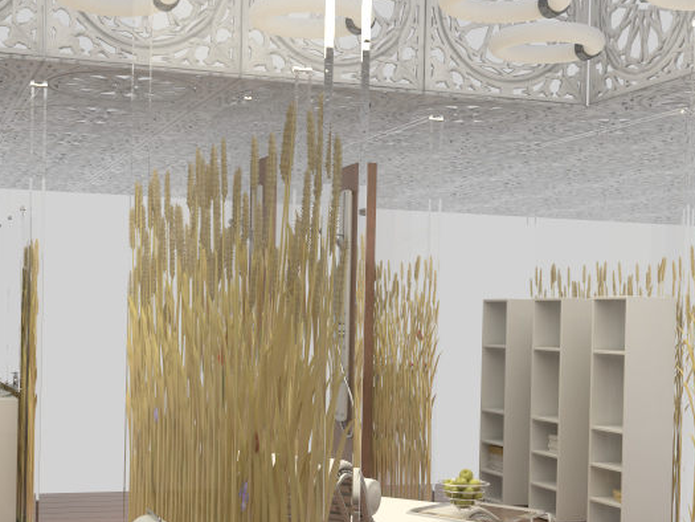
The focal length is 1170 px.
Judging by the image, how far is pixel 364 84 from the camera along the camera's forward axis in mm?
2171

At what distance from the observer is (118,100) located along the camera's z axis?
815 centimetres

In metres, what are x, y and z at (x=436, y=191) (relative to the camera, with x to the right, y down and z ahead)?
(0.56, -0.44, 7.59)

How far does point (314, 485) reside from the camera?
2.11m

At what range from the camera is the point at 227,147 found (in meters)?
2.74

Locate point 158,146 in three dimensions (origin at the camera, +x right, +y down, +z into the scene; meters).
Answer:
(-0.55, -0.33, 3.43)

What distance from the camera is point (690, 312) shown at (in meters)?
5.09

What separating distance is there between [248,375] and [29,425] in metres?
4.41

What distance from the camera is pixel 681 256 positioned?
7168mm

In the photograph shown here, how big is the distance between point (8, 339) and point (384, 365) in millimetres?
2526

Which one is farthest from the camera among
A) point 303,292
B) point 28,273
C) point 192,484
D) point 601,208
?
point 601,208

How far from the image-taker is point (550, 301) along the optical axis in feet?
26.4

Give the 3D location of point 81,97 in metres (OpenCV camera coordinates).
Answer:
(-1.83, -1.12, 8.06)

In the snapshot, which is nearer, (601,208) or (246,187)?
(246,187)

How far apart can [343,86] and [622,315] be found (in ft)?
18.1

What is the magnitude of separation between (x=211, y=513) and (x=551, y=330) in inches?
219

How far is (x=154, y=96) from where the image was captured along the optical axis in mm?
3501

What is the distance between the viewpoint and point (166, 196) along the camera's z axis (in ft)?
10.9

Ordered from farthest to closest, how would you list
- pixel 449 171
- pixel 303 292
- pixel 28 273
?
1. pixel 449 171
2. pixel 28 273
3. pixel 303 292

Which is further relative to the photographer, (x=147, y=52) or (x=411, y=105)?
(x=411, y=105)

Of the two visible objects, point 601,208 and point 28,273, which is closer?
point 28,273

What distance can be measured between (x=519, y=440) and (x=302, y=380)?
6.37m

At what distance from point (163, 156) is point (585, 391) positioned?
4.97 m
